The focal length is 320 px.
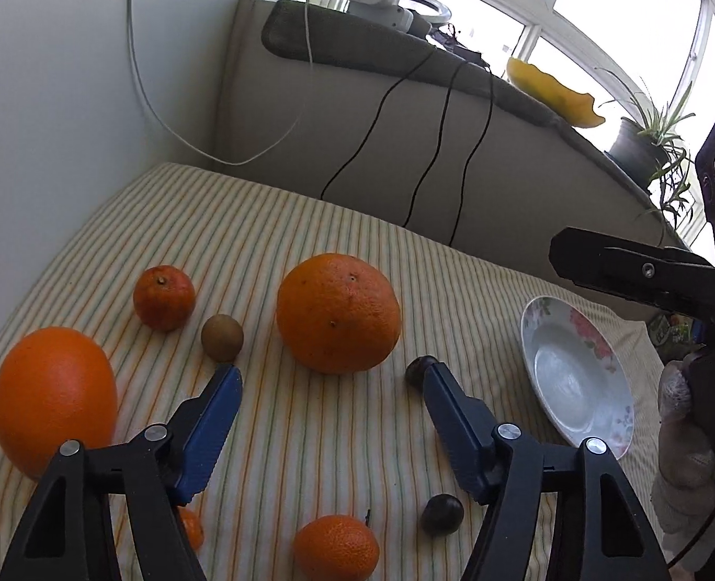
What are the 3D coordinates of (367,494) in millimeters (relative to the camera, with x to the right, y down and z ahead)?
(7, 107, 144)

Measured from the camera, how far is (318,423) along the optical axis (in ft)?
0.544

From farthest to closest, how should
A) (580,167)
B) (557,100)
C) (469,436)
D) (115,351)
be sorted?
(580,167) → (557,100) → (115,351) → (469,436)

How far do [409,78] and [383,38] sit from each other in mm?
63

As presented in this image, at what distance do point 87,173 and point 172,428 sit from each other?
23.1 centimetres

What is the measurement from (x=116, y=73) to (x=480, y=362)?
0.372 m

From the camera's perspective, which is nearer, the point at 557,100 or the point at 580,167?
the point at 557,100

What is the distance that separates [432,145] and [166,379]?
1.326ft

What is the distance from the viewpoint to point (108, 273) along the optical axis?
0.565 ft

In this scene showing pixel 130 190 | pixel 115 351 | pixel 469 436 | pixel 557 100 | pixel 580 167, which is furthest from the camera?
pixel 580 167

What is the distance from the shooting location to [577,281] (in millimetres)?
93

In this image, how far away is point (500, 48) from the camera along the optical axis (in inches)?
33.52

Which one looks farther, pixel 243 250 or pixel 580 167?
pixel 580 167

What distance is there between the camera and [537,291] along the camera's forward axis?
35.1 cm

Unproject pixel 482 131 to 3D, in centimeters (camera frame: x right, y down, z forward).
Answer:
(17.5, -21.6, 37.9)

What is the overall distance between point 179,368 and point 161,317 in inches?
1.18

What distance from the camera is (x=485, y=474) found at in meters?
0.064

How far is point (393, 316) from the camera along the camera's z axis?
0.581ft

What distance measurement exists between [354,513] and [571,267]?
0.485 feet

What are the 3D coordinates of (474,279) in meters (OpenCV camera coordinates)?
(0.120, -0.011, 0.314)

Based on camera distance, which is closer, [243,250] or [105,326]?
[105,326]

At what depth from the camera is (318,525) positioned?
0.109 m

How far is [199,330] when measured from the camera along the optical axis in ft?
0.580
